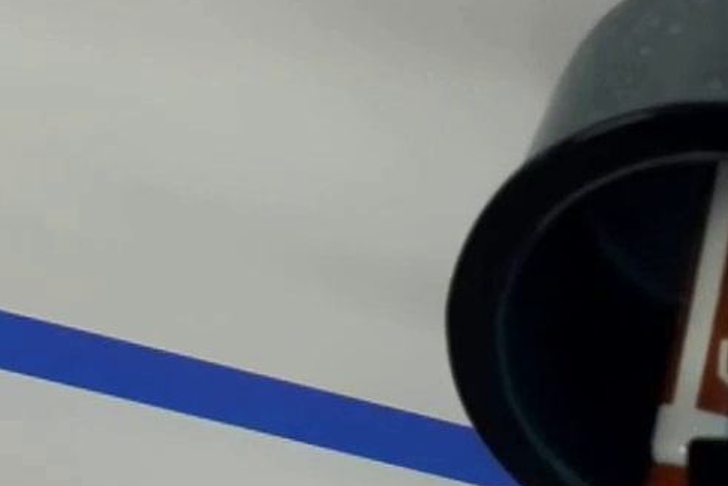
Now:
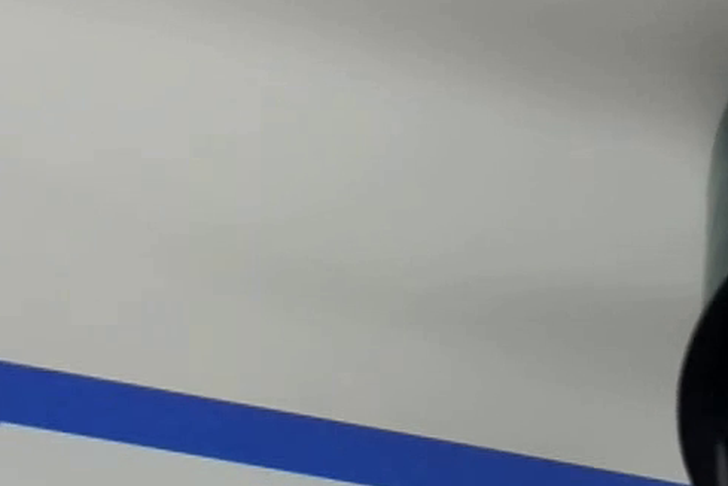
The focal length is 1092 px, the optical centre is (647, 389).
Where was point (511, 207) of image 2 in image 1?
[370, 167]
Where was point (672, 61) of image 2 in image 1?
[511, 37]
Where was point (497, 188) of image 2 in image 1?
[357, 148]
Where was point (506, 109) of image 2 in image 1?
[362, 73]
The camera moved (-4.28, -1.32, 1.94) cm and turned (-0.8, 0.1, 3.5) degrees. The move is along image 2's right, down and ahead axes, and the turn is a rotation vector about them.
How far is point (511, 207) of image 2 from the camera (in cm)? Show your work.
In image 1: (370, 167)
Lens distortion: small
Corrected for the turn = (370, 167) rotated by (0.8, -0.1, -3.5) degrees = (354, 168)
Shift in x = 354 - 511 = -157 px
Pixels from centre = 354 - 647 = -293 px
Depth = (focal length * move right - pixels from centre * move ahead) / shift = (1092 * (-4.28) - (-293) * 1.94) / (-157) = (-4673.76 - (-568.42)) / (-157) = -4105.34 / (-157) = 26.1 cm
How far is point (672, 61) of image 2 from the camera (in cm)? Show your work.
In image 1: (511, 37)
Lens distortion: small
Corrected for the turn = (511, 37) rotated by (0.8, -0.1, -3.5) degrees = (487, 29)
Shift in x = 487 - 672 = -185 px
Pixels from centre = 487 - 647 = -160 px
Depth = (focal length * move right - pixels from centre * move ahead) / shift = (1092 * (-4.28) - (-160) * 1.94) / (-185) = (-4673.76 - (-310.4)) / (-185) = -4363.36 / (-185) = 23.6 cm
